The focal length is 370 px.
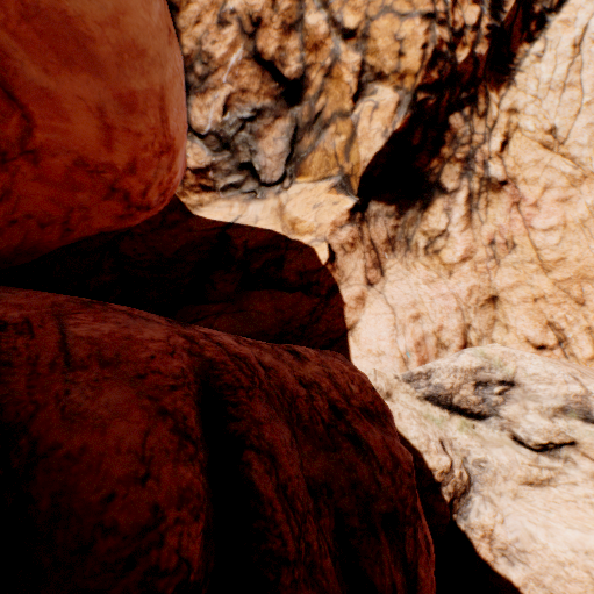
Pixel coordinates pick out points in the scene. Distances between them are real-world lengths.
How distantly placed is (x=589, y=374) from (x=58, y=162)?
10.9 m

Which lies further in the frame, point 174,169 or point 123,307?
point 174,169

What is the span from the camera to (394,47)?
41.2ft

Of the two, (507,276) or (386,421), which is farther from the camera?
(507,276)

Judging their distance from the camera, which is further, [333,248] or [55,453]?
[333,248]

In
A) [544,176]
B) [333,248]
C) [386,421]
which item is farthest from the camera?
[544,176]

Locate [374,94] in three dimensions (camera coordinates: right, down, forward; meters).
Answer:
(2.64, -6.67, 12.79)

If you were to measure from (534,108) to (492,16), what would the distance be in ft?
11.4

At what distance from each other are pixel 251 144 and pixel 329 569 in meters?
14.6

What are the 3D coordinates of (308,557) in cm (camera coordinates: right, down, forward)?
(11, 246, 333)

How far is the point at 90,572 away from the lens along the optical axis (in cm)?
222

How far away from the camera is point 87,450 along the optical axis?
2628 millimetres

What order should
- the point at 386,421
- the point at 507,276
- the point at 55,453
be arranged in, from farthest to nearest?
the point at 507,276 > the point at 386,421 > the point at 55,453

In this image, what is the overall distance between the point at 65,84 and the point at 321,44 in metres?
11.8

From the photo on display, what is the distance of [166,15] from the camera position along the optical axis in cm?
510

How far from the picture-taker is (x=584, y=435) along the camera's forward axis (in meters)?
7.22

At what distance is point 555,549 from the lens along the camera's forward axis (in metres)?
6.44

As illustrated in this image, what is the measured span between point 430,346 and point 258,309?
5163 millimetres

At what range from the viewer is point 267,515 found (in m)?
3.23

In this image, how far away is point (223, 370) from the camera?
4383 mm

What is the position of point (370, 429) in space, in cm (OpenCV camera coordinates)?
(97, 174, 470)

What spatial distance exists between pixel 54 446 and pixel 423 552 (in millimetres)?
4258

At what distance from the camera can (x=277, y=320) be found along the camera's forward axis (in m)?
9.62
